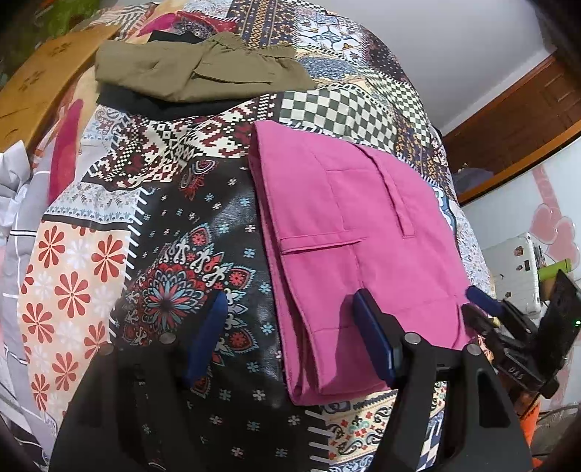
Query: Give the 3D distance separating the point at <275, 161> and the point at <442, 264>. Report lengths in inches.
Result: About 6.0 inches, straight-line.
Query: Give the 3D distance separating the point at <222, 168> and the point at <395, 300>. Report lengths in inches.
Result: About 5.8 inches, straight-line.
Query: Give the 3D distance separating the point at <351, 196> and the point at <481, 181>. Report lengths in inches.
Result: About 76.0 inches, straight-line.
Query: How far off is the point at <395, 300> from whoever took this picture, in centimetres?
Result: I'd say 12.2 centimetres.
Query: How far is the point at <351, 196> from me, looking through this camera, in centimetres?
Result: Looks like 14.6 centimetres.
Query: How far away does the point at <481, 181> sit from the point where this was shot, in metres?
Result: Its depth is about 1.301 metres.
